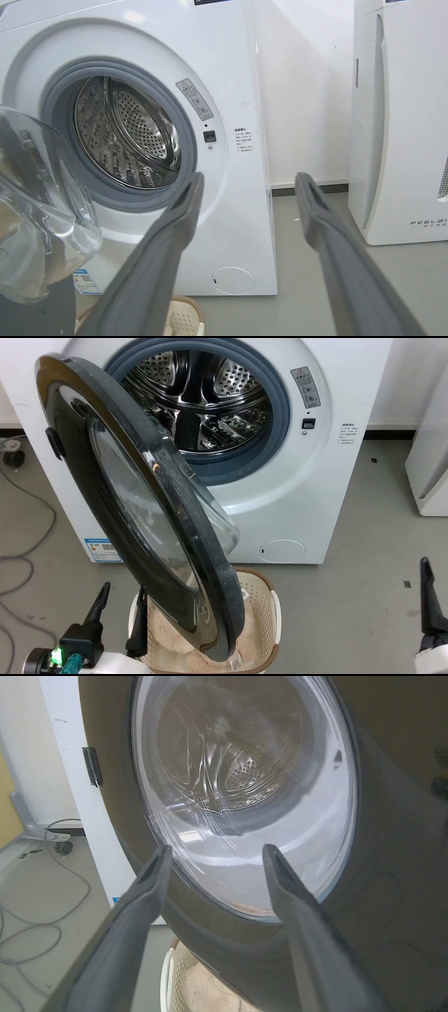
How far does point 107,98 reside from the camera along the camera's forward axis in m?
0.83

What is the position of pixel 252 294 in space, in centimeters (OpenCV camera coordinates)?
(8.0, 34.7, 62.3)

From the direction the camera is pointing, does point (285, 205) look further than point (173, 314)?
Yes

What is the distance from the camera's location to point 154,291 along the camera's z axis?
0.07 m

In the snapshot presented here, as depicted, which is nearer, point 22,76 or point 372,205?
point 22,76

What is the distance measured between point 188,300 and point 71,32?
57.0 cm

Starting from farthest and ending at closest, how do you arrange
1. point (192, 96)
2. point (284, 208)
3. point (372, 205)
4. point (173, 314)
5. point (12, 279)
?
1. point (284, 208)
2. point (372, 205)
3. point (173, 314)
4. point (192, 96)
5. point (12, 279)

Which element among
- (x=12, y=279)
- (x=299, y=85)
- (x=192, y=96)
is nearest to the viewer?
(x=12, y=279)

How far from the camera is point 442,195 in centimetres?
57.6

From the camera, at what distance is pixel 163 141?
0.89m

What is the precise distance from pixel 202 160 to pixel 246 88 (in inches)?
6.83

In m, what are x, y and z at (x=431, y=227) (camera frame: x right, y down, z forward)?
(0.624, 0.180, 0.625)

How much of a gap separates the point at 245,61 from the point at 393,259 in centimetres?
71.6

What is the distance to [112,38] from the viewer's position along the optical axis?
40.3 cm

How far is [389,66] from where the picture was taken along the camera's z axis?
1.493 ft

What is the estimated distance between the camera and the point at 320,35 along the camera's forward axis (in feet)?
2.44

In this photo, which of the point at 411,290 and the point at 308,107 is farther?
the point at 308,107

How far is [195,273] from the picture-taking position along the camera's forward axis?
2.016 feet

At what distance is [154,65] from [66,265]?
33.3 cm

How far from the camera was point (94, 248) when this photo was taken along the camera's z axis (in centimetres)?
33.1

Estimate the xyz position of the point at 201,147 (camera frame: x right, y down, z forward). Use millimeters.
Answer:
(-45, -41, 468)

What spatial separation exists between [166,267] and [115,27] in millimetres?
447

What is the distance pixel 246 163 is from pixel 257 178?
0.04 meters
